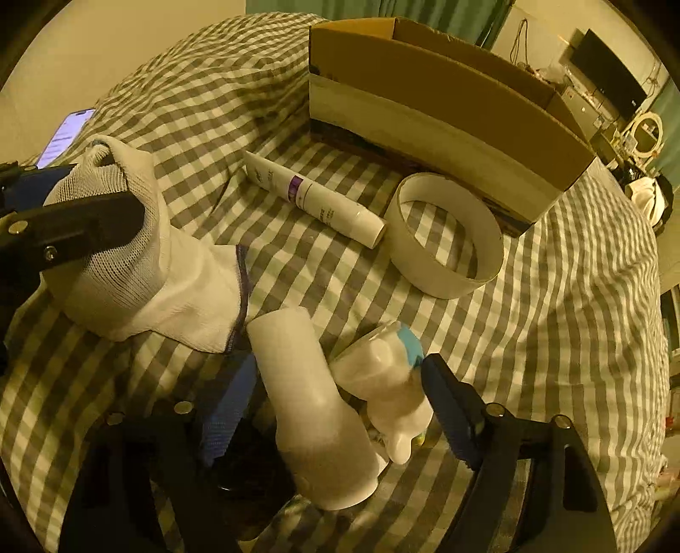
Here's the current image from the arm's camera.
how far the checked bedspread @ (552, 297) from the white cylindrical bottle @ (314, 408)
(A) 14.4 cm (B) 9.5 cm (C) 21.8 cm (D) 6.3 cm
(C)
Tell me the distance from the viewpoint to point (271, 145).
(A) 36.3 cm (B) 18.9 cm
(B)
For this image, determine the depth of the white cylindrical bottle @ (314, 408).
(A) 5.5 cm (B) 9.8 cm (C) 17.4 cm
(B)
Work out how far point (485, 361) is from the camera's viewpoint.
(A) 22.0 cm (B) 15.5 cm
(B)
